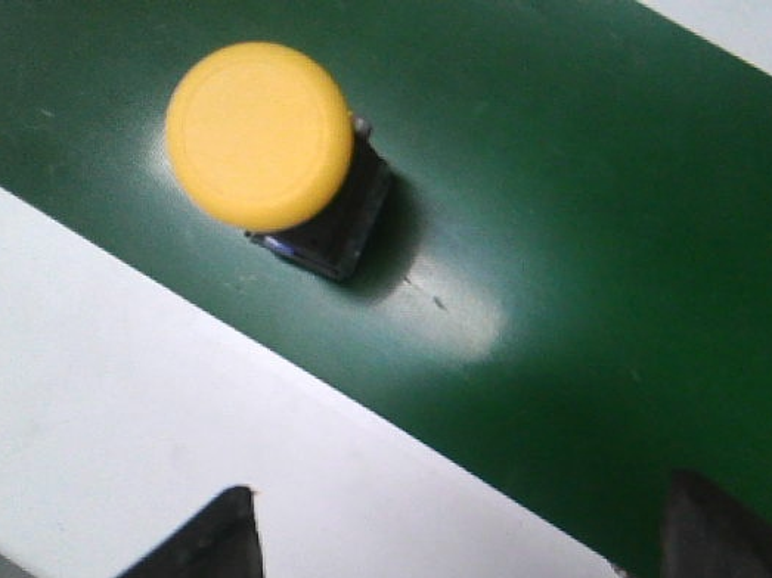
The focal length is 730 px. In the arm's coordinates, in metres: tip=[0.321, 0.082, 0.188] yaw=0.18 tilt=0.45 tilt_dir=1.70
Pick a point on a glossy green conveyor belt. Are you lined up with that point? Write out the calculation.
Glossy green conveyor belt: pixel (647, 264)
Going straight down, the gripper lands at: (461, 471)
Error right in the image ≈ 0.058 m
Error up in the image ≈ 0.062 m
Image right, in the arm's axes = (cos(yaw), sin(yaw)) = (cos(0.18), sin(0.18)) = (0.984, 0.179)
Image up, in the arm's axes = (-sin(yaw), cos(yaw)) = (-0.179, 0.984)
Move = error right × image right + error up × image up = 0.058 × (0.984, 0.179) + 0.062 × (-0.179, 0.984) = (0.046, 0.071) m
Goal = tip + move = (0.321, 0.082) + (0.046, 0.071) = (0.367, 0.153) m
Distance to move = √(0.046² + 0.071²) = 0.085 m
Lined up (within 0.02 m)? 0.085 ≥ 0.02, so no
